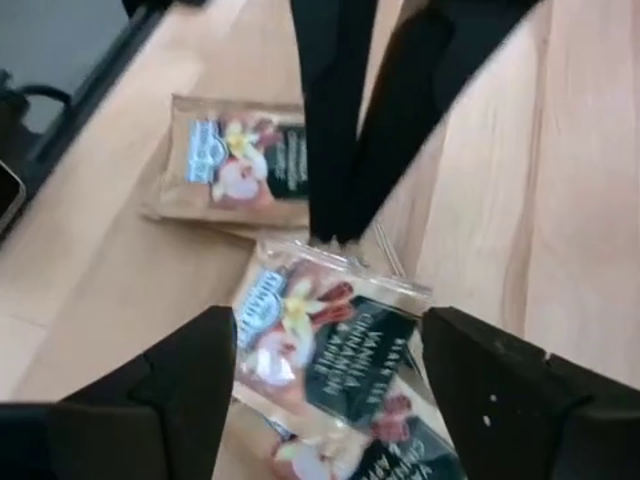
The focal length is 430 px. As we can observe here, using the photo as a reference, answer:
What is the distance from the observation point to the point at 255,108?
0.209m

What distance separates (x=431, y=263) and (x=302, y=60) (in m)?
0.135

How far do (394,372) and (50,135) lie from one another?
209mm

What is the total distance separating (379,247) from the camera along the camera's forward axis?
0.197 metres

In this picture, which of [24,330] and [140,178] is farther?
[140,178]

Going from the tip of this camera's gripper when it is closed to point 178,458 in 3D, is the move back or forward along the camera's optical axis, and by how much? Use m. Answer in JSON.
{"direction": "back", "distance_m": 0.044}

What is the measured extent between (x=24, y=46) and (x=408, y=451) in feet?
5.908

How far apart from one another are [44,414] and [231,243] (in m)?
0.164

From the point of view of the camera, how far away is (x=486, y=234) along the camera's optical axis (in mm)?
204

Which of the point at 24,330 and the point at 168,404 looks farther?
the point at 24,330

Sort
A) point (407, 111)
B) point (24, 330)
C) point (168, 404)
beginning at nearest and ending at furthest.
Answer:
point (168, 404), point (407, 111), point (24, 330)

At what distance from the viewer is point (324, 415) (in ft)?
0.524

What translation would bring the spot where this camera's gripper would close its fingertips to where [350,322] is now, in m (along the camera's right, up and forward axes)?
(0.009, -0.012, 0.062)

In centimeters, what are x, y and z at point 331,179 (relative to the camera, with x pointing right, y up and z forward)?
(0.2, 1.2, 8.8)

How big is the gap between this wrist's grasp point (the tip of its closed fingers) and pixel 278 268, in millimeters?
75

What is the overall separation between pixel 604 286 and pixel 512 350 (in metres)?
0.142

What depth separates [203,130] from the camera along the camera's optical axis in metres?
0.199

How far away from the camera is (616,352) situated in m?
0.181

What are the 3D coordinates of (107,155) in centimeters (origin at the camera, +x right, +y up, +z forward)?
(-11.0, 4.4, 21.7)

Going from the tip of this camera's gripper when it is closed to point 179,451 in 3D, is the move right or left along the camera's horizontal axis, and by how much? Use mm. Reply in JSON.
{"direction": "left", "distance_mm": 24}

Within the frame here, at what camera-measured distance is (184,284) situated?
7.33 inches

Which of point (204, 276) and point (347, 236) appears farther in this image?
point (204, 276)

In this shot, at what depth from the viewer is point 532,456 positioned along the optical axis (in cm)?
6.9

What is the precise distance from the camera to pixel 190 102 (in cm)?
20.6

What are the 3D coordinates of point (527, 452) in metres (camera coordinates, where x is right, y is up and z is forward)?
(0.032, -0.033, 0.070)

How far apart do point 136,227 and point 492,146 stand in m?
0.180

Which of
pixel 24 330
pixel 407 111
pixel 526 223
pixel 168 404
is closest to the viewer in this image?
pixel 168 404
